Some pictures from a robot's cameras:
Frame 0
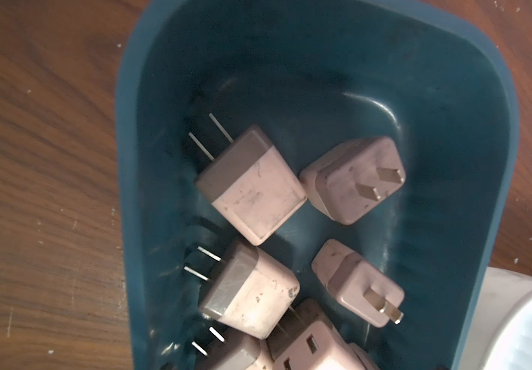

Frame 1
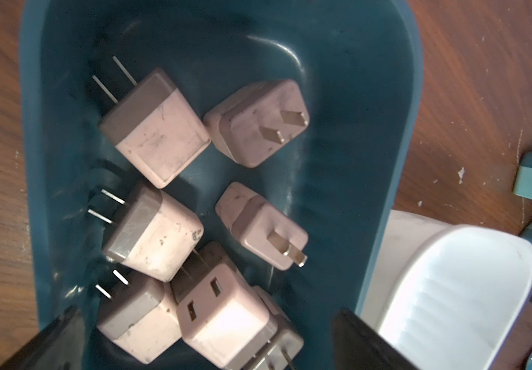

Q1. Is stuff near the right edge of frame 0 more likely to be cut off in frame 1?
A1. no

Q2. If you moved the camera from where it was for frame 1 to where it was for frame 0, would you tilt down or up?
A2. up

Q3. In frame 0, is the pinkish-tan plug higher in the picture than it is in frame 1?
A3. no

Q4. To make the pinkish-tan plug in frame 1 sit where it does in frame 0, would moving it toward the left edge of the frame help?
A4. no

